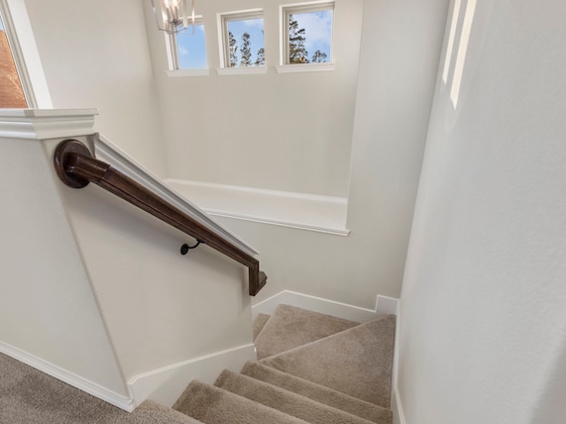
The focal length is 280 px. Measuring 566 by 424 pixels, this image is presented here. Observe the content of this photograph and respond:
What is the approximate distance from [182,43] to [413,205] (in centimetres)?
325

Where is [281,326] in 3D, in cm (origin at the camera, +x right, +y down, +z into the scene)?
(-2, 108, 269)

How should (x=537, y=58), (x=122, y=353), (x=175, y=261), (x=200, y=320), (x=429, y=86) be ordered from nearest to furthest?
(x=537, y=58)
(x=122, y=353)
(x=175, y=261)
(x=200, y=320)
(x=429, y=86)

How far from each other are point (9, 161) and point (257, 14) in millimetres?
3057

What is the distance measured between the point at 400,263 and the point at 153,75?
3.62 meters

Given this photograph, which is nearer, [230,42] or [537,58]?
[537,58]

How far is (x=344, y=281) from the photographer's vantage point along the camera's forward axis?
261cm

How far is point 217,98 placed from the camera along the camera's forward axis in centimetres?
340

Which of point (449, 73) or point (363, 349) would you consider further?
point (363, 349)

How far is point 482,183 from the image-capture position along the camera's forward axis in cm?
67

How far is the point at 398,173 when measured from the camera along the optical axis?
83.3 inches

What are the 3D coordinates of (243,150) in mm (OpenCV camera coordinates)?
(-483, -760, 3501)

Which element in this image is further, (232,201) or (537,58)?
(232,201)

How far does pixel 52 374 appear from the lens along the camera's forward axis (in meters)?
1.13

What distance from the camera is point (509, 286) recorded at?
49 centimetres

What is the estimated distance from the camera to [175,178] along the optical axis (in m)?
4.04

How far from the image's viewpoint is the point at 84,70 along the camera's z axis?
9.54 feet

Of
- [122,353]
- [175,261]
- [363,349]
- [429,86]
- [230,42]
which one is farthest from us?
[230,42]

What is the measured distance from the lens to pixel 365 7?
1851 millimetres

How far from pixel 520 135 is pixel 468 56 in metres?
0.68

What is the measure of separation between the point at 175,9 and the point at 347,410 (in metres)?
2.84

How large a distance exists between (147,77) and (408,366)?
3.99 meters

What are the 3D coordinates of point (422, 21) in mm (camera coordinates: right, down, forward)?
(871, -1186, 1758)
